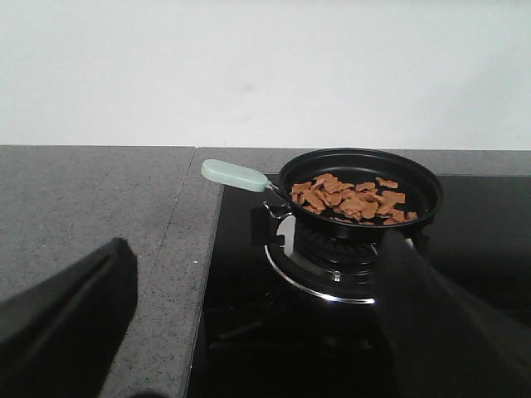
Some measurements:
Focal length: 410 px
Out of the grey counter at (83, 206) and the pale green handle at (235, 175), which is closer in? The pale green handle
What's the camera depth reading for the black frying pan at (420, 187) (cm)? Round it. 43 cm
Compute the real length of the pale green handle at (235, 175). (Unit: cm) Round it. 7 cm
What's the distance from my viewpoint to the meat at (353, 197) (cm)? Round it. 42 cm
